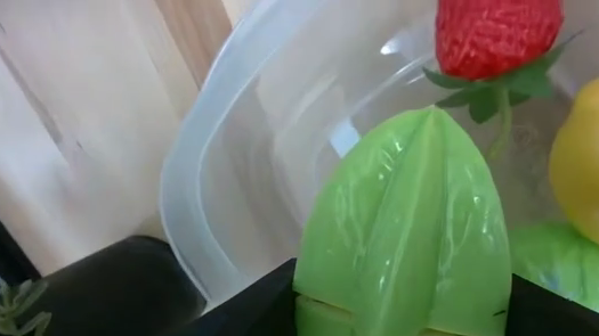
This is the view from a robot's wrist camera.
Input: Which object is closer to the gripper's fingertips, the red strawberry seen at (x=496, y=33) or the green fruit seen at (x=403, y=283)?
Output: the green fruit
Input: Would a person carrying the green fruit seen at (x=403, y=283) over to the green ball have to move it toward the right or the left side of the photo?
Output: right
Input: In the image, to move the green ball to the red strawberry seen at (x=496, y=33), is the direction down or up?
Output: up
